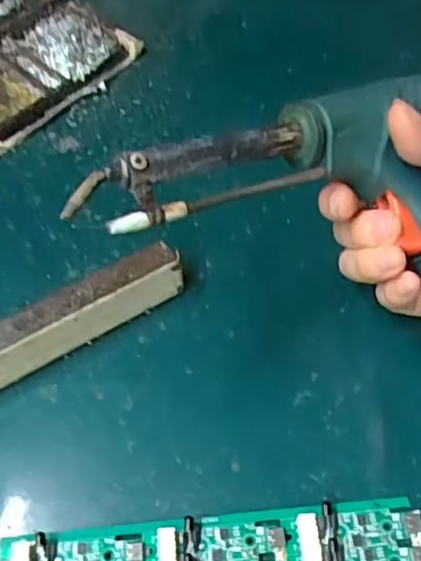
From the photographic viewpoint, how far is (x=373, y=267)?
28.2 cm

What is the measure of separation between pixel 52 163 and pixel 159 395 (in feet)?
0.584

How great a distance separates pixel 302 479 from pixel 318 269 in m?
0.128

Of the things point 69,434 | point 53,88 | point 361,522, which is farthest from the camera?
point 53,88

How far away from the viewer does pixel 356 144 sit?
0.277m

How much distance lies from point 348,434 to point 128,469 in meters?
0.109

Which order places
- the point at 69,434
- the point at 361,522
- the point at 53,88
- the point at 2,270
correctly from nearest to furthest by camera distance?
the point at 361,522 → the point at 69,434 → the point at 2,270 → the point at 53,88

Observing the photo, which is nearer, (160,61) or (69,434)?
(69,434)

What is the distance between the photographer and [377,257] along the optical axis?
0.918 ft

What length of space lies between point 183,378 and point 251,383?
0.116 feet

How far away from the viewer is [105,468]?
0.942ft

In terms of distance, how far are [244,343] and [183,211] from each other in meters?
0.104

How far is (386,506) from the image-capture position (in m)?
0.266

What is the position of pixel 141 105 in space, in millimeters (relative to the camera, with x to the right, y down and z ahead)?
(-46, -114, 440)

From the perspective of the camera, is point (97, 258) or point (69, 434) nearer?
point (69, 434)

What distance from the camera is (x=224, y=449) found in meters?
0.289

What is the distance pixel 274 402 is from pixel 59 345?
0.115 meters

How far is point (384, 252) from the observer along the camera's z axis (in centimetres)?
27.6

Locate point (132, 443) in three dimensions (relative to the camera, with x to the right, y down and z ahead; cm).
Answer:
(-3.9, 8.0, 29.5)

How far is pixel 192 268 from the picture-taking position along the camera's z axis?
1.166 ft

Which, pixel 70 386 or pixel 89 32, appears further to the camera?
pixel 89 32

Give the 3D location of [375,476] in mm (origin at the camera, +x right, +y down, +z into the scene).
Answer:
(78, 92, 275)

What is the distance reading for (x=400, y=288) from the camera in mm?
270
